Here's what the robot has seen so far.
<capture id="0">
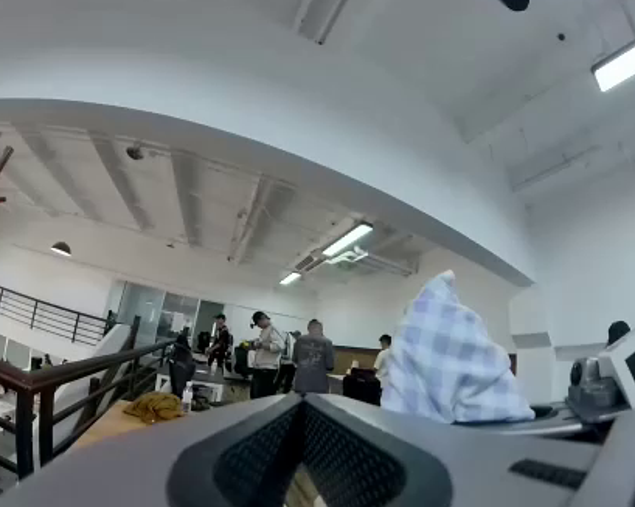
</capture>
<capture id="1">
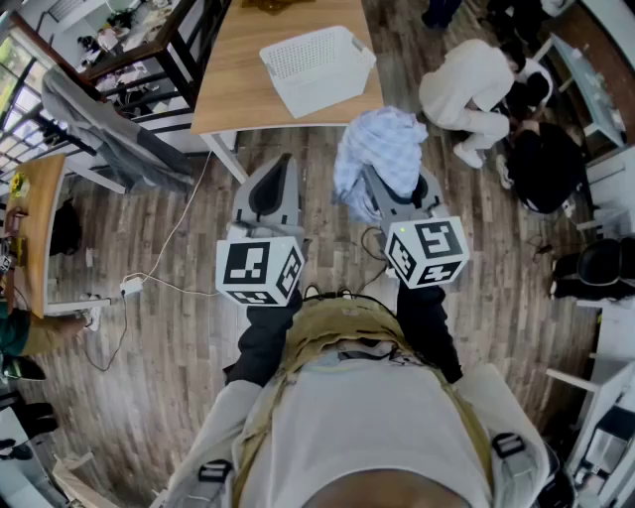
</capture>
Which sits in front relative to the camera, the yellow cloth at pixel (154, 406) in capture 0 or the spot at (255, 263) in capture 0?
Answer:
yellow cloth at pixel (154, 406) in capture 0
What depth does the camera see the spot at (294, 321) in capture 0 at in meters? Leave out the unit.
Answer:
6.91
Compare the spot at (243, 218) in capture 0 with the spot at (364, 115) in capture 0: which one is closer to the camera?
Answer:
spot at (364, 115) in capture 0
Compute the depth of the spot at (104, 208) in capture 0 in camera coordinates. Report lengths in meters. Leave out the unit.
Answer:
4.61
